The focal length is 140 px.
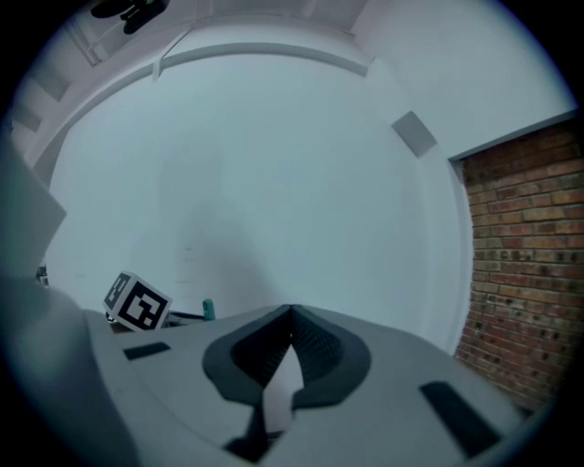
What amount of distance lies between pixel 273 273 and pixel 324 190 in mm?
283

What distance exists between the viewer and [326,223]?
1.297 ft

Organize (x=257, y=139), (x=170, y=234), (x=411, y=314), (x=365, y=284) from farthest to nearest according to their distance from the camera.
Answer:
(x=411, y=314), (x=365, y=284), (x=257, y=139), (x=170, y=234)

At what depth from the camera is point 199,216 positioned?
32.5cm

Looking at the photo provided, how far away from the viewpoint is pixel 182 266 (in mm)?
309

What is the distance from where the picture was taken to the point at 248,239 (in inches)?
13.76

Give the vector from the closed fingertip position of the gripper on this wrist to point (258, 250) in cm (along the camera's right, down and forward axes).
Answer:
(-8.5, -0.9, 24.7)

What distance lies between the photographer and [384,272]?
0.434 meters

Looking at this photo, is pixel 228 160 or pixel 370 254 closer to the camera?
pixel 228 160

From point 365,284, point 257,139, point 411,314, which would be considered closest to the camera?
point 257,139

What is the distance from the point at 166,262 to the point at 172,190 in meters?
0.205

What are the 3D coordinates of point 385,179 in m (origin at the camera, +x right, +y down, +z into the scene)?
(0.357, -0.213, 0.457)

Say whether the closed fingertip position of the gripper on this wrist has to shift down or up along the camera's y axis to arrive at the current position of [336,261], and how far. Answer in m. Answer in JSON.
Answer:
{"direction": "down", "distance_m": 0.030}

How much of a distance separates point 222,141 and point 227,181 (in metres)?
0.139

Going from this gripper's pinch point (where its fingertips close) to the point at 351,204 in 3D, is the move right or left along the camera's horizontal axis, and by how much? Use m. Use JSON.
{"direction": "right", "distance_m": 0.193}

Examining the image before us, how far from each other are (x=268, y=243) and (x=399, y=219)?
49.7cm

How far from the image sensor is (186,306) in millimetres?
302

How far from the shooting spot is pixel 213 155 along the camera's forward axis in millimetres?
336

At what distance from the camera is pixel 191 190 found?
1.054ft

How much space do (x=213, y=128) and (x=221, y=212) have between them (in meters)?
0.287

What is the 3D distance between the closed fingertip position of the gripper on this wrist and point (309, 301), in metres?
0.308

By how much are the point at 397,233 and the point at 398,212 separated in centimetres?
8.8

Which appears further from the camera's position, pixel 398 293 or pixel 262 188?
pixel 398 293

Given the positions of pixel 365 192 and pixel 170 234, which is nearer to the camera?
pixel 170 234

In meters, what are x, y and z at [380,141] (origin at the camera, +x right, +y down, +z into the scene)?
(0.369, -0.394, 0.467)

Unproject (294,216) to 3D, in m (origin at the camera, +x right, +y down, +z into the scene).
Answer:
(0.001, -0.047, 0.377)

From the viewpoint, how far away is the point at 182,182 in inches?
12.40
